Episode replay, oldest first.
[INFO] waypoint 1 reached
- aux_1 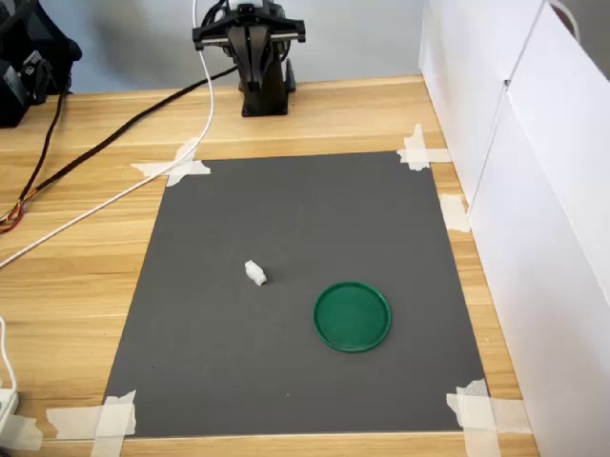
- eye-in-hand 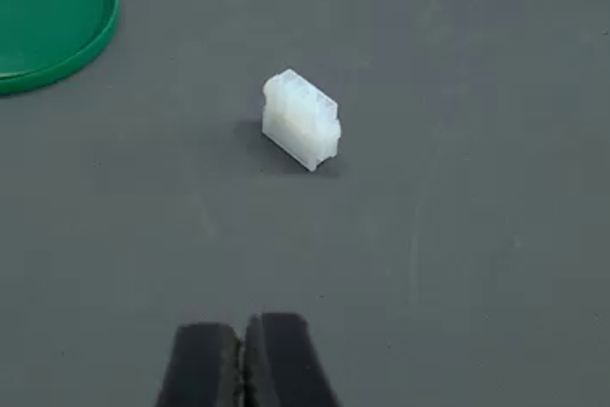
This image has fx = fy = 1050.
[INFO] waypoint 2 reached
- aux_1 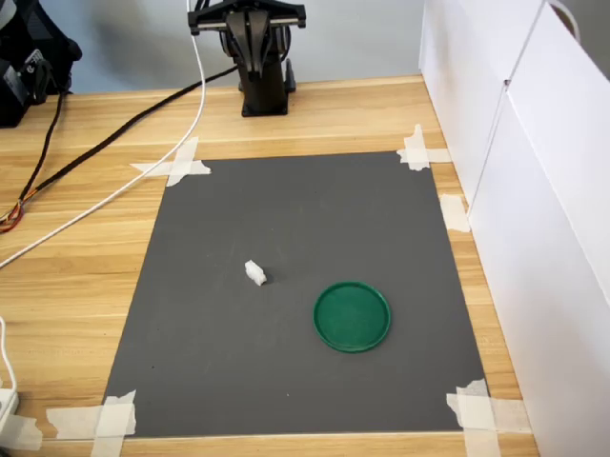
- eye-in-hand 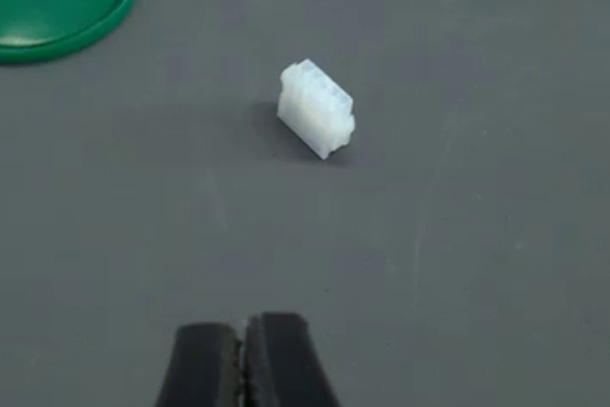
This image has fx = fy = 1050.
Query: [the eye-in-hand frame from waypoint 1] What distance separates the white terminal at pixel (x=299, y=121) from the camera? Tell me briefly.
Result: Around 13.7 inches.
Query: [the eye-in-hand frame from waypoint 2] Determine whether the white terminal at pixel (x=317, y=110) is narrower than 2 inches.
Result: Yes.
